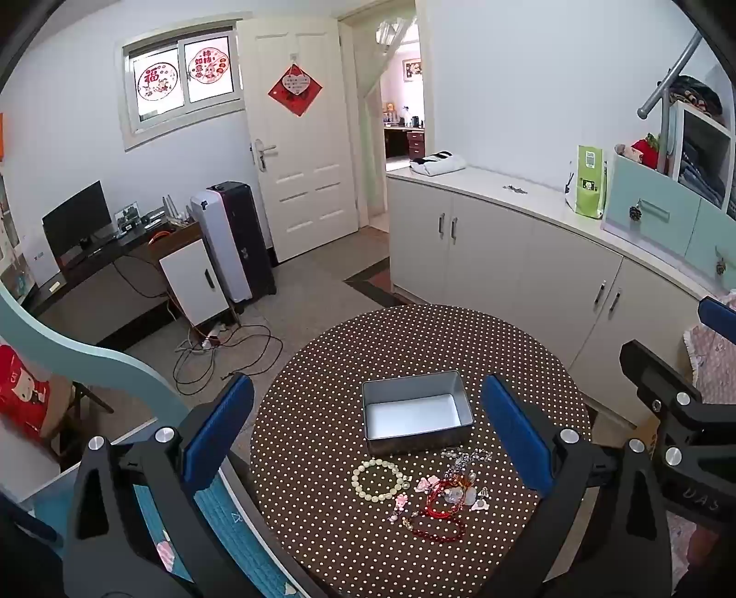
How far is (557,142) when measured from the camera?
3.158ft

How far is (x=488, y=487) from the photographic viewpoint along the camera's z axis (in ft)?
0.961

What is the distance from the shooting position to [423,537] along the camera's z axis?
25.1 cm

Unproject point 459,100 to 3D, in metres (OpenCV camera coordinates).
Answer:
(0.511, -1.110, 1.244)

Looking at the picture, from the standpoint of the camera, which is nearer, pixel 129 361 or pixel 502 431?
pixel 502 431

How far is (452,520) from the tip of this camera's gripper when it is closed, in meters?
0.300

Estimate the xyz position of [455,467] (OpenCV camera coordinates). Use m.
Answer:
(0.119, 0.233, 0.326)

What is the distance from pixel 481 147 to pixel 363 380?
1.437 metres

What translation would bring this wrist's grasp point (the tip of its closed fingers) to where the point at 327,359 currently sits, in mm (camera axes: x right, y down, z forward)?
(-76, 80, 377)

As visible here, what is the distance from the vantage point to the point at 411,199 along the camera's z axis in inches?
51.21

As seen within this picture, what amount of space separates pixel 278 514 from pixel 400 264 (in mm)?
1418

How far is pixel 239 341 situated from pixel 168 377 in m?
0.516

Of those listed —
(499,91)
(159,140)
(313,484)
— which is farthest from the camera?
(159,140)

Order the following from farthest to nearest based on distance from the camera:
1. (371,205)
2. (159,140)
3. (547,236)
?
(371,205), (159,140), (547,236)

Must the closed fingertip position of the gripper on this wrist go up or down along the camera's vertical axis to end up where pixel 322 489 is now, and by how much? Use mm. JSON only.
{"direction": "down", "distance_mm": 225}

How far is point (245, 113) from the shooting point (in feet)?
5.130

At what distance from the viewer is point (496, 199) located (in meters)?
0.958

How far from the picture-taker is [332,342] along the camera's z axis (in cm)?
54.1

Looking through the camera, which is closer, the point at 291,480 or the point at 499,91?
the point at 291,480

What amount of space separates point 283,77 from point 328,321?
1.761 m

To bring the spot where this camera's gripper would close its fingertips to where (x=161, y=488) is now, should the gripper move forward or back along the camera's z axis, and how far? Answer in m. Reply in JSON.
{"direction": "back", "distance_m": 0.087}

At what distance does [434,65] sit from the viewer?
1215 mm

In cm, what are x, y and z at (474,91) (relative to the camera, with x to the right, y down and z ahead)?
(57.0, -111.0, 114.7)

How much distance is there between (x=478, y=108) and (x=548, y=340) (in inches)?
48.28

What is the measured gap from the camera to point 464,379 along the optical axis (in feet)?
1.465

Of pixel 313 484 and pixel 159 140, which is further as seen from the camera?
pixel 159 140

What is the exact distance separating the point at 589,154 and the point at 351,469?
1257 mm
